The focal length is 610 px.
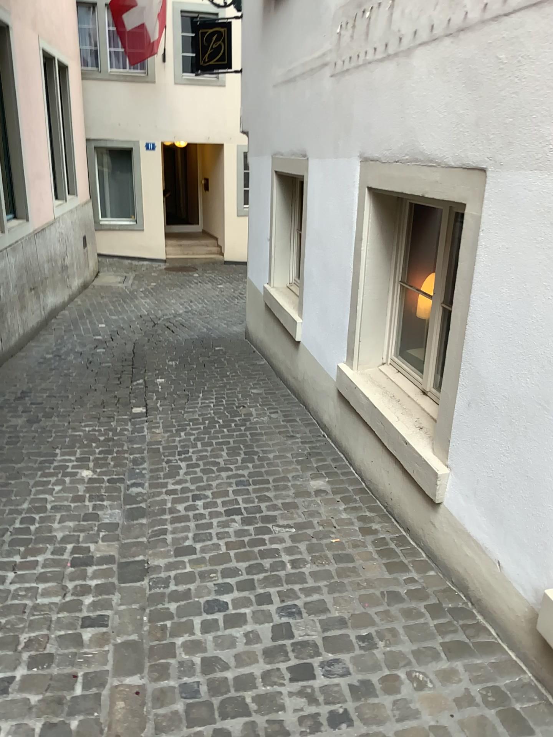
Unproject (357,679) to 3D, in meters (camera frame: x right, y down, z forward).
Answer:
(0.26, 1.02, 1.96)

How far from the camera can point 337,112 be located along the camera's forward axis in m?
3.63

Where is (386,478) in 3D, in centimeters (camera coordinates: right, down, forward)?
(55, 59, 305)

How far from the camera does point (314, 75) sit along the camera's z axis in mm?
3994

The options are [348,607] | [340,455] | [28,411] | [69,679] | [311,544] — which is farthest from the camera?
[28,411]

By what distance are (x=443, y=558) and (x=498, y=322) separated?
1.02 meters

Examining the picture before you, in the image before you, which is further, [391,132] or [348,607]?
[391,132]

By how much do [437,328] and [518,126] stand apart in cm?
137

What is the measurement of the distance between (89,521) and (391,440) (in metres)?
1.52

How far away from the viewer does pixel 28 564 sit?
2.58m

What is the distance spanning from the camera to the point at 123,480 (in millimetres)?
3387

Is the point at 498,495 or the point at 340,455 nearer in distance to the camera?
the point at 498,495

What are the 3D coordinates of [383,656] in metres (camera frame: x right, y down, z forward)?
(0.36, 0.99, 2.05)

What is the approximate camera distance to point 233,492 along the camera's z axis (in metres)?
3.25

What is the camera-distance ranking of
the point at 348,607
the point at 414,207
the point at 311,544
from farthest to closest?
the point at 414,207, the point at 311,544, the point at 348,607

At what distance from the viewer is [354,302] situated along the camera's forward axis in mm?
3449

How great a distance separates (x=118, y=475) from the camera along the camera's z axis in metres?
3.45

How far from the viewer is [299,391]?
15.4 feet

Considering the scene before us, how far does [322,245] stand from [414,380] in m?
1.23

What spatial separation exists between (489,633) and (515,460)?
2.11 feet

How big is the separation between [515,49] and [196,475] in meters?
2.55

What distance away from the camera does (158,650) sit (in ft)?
6.90
